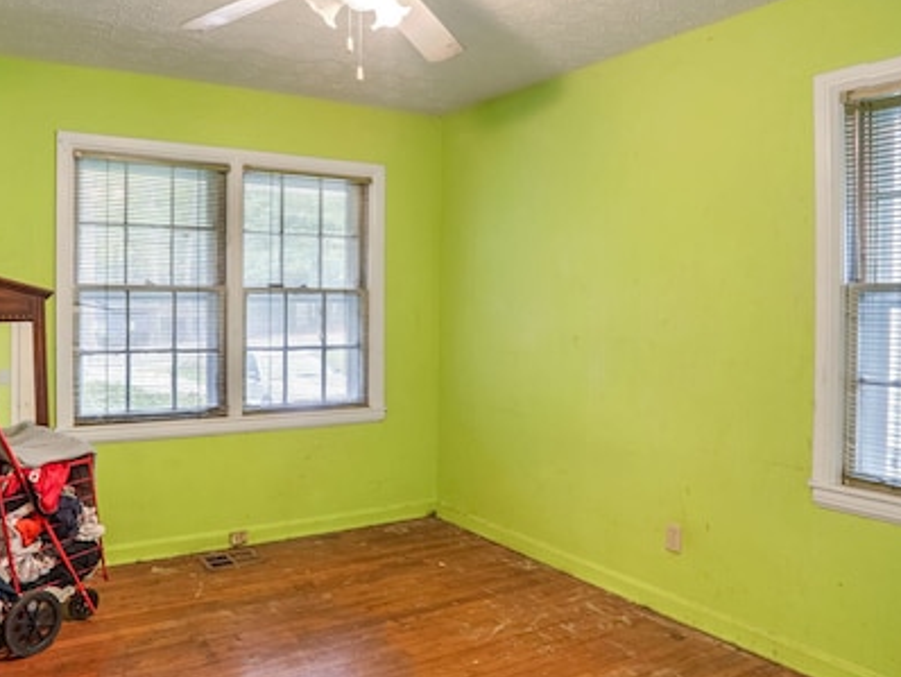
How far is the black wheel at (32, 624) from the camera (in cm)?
283.8
